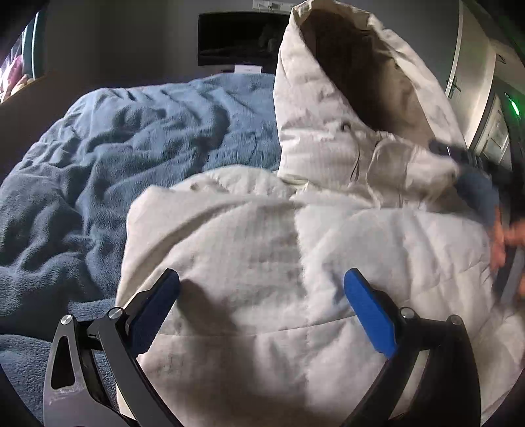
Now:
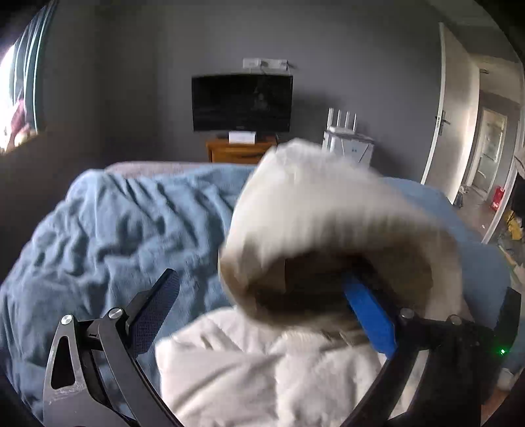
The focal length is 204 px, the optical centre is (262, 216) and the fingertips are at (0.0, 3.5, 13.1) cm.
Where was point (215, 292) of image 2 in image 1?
[216, 161]
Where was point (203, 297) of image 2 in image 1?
[202, 165]
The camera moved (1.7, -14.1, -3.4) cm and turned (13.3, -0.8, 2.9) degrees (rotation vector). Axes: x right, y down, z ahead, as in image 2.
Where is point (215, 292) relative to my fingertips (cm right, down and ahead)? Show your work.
Match in image 1: (216, 161)
Lens distortion: too large to triangulate
Estimated depth ≈ 32.8 cm
Right of the camera ≈ -8.2 cm
Down from the camera ≈ 13.3 cm
Offset = (right, down, depth) - fingertips = (-8.2, 13.3, 32.8) - (0.0, 3.5, 13.1) = (-8.2, 9.8, 19.7) cm
Is that point where the fingertips would close? no
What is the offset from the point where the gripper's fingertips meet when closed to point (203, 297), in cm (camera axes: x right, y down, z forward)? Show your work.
Match in image 1: (202, 165)
Lens distortion: too large to triangulate
Estimated depth ≈ 31.8 cm
Right of the camera ≈ -10.1 cm
Down from the camera ≈ 13.8 cm
Offset = (right, down, depth) - fingertips = (-10.1, 13.8, 31.8) - (0.0, 3.5, 13.1) = (-10.1, 10.3, 18.7) cm
Is that point where the fingertips would close? no
